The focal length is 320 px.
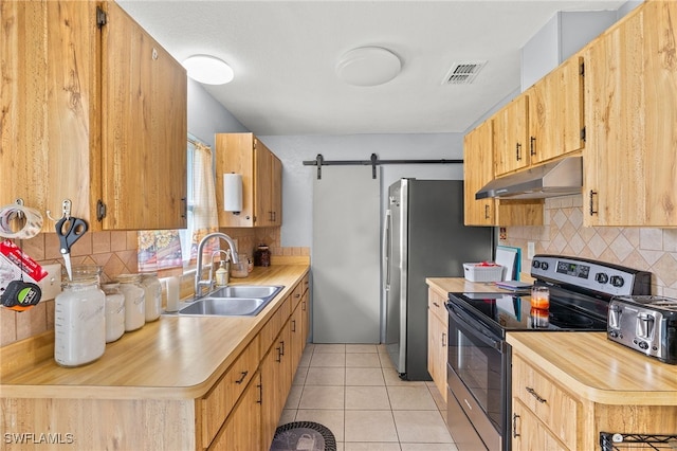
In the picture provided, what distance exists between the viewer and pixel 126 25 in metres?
1.08

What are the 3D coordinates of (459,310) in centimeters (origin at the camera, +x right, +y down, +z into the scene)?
(71, 50, 184)

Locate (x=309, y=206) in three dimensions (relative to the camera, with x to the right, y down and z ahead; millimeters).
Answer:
(-349, -222, 3781)

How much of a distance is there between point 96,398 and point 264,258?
2663mm

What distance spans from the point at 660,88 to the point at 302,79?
1.97 m

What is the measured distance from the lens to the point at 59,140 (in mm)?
970

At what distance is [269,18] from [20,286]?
158 centimetres

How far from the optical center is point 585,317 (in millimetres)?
1608

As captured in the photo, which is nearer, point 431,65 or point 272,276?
point 431,65

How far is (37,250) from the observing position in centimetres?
109

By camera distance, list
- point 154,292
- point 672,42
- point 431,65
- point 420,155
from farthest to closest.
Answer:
point 420,155
point 431,65
point 154,292
point 672,42

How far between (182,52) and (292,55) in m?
0.68

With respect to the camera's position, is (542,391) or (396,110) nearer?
(542,391)

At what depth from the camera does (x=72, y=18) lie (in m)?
0.97

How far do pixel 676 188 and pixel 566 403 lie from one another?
2.58ft

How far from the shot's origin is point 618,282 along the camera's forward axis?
1515 mm

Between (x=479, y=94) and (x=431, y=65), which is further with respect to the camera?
(x=479, y=94)

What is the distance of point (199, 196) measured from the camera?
2.40 metres

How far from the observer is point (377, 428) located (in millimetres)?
2146

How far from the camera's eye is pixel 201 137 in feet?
8.07

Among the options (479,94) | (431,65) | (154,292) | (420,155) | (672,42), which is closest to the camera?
(672,42)

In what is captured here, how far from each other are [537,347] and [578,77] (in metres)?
1.18

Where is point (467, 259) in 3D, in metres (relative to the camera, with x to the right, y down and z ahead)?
(1.13, 0.30, 2.78)
